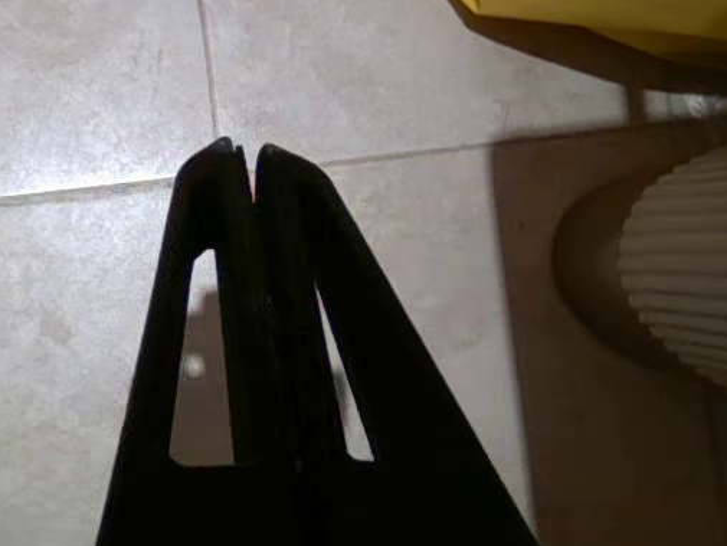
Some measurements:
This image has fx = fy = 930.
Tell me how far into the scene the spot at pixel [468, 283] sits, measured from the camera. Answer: about 63.5 cm
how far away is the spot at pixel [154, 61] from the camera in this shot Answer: about 58.7 cm
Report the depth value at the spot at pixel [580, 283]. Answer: about 61.4 cm
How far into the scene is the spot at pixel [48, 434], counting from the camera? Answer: about 57.9 cm
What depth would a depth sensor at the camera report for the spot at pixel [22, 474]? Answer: about 57.6 cm
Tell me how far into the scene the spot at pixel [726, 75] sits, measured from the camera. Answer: about 66.5 cm
